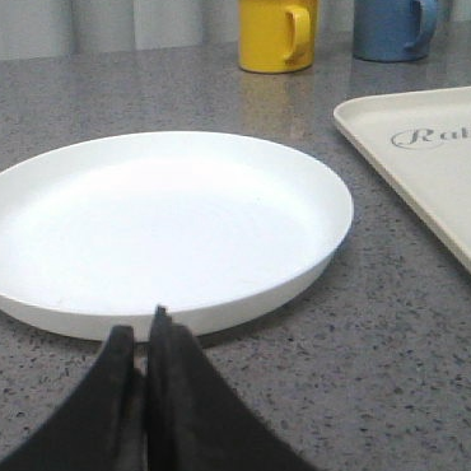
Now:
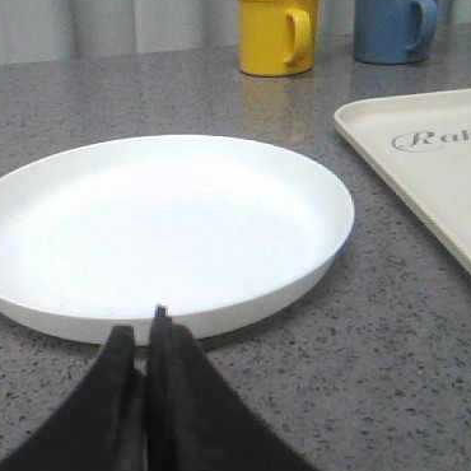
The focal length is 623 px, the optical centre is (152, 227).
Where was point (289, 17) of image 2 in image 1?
[289, 14]
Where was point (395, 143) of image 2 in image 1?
[394, 140]
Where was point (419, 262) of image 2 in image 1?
[418, 260]
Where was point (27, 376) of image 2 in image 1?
[25, 372]
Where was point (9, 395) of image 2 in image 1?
[7, 391]
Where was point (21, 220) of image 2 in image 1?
[19, 216]
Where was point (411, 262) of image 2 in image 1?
[410, 260]
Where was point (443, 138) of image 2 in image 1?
[442, 135]
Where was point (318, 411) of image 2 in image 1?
[317, 408]
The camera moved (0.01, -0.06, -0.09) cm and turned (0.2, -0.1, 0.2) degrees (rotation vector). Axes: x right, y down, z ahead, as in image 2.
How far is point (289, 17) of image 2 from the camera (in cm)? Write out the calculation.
In image 1: (289, 14)
Lens distortion: small
Without the rotation = (289, 14) rotated by (-0.2, 0.1, -0.2) degrees = (289, 16)
Parallax in y = 16 − 17 = -1 px, too small to triangulate
Estimated depth ≈ 52.8 cm
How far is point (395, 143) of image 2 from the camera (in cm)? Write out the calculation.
In image 1: (394, 140)
Lens distortion: small
Without the rotation = (394, 140) rotated by (-0.2, 0.1, -0.2) degrees = (395, 141)
Parallax in y = 141 − 143 = -2 px, too small to triangulate
Estimated depth ≈ 38.7 cm
